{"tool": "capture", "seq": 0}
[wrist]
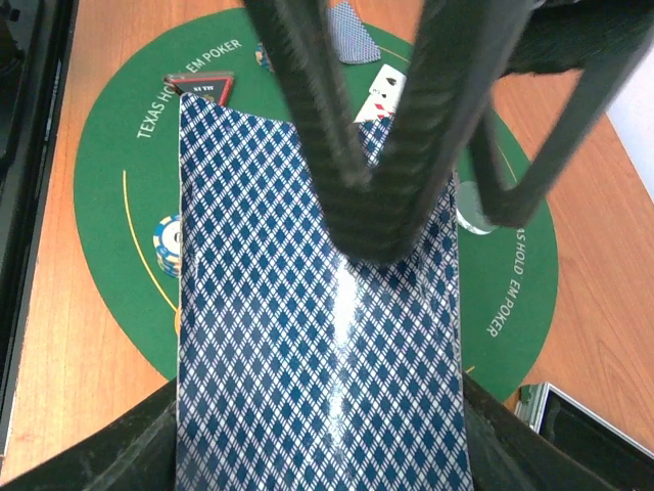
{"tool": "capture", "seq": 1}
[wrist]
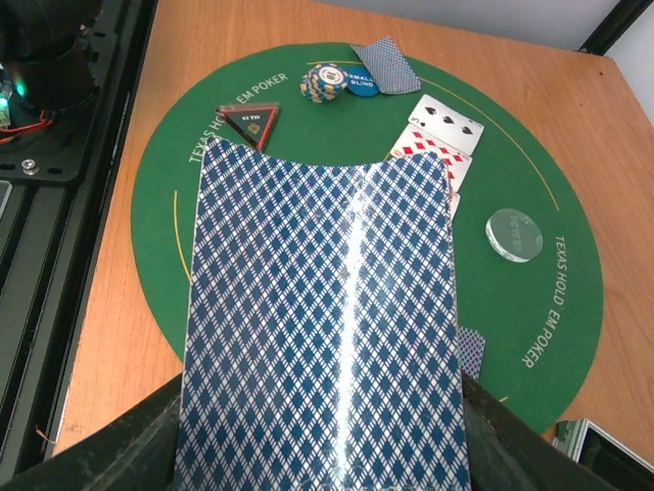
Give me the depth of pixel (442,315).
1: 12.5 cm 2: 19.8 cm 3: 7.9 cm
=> 3
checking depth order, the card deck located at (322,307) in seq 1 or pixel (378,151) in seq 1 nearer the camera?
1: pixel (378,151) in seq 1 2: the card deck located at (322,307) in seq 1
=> 2
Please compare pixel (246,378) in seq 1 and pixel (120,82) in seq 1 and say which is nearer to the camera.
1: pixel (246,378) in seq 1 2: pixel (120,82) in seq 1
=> 1
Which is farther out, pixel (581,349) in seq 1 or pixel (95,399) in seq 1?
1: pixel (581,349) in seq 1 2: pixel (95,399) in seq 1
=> 1
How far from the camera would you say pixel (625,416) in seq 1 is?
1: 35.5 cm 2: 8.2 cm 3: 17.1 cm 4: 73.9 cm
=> 1
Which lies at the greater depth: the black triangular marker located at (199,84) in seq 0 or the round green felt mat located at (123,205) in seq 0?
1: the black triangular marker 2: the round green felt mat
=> 1
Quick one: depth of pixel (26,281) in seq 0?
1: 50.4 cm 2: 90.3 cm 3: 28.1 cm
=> 3
